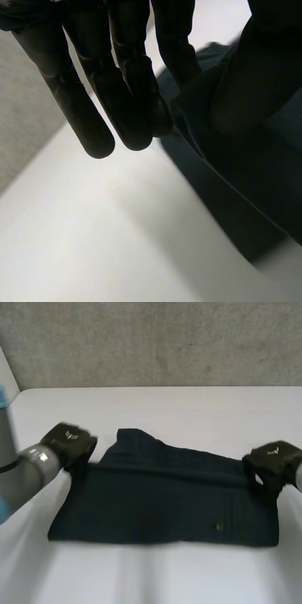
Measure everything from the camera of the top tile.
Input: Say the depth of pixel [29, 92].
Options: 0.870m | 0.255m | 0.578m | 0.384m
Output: 0.578m
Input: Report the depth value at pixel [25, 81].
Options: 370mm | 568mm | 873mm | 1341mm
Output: 568mm
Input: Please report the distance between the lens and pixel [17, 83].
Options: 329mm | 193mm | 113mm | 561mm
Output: 561mm
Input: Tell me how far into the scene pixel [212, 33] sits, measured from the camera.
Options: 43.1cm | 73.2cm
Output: 43.1cm
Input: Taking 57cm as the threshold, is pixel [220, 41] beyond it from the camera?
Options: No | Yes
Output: No
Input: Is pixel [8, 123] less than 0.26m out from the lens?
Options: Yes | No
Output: No
